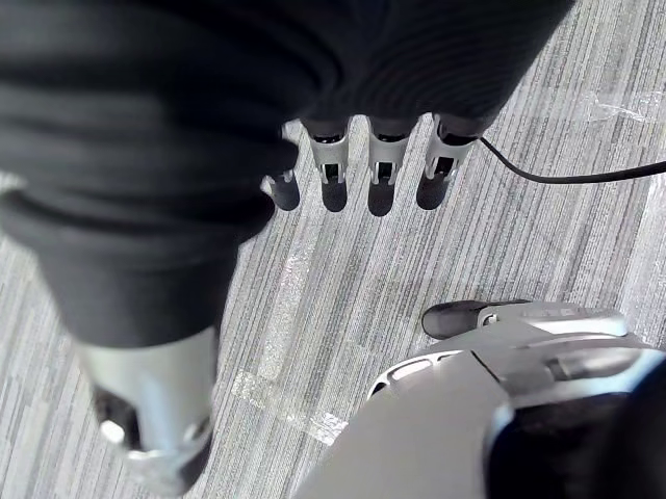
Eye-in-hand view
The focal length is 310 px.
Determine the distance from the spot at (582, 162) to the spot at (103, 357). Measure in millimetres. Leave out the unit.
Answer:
677
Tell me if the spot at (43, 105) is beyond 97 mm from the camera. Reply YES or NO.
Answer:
NO.
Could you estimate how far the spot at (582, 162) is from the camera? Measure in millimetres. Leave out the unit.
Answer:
515
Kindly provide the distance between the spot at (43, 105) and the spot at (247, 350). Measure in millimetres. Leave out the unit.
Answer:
695
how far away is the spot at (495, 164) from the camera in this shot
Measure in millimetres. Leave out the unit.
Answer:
568
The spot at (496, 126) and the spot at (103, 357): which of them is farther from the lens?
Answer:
spot at (496, 126)
